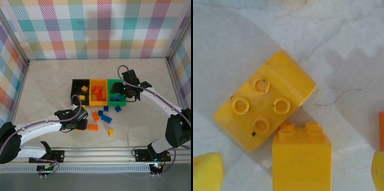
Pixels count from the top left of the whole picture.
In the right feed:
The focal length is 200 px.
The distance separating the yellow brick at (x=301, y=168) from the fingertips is 1.0 cm.
